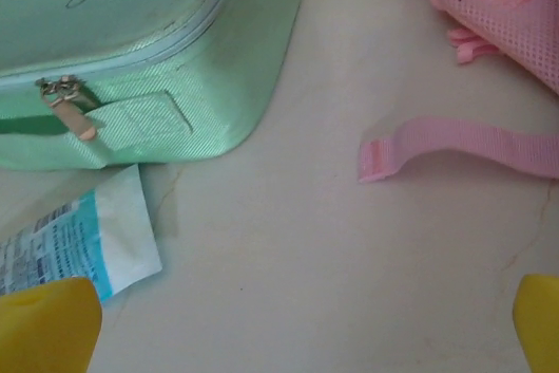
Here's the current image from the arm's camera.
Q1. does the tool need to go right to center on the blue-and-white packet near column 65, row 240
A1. no

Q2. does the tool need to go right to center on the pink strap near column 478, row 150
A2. yes

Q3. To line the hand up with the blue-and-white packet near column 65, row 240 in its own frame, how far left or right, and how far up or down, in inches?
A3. left by 5.3 in; down by 3.2 in

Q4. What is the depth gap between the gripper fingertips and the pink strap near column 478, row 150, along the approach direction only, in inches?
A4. 4.0 in

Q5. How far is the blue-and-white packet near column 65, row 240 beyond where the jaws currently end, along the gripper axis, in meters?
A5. 0.115 m

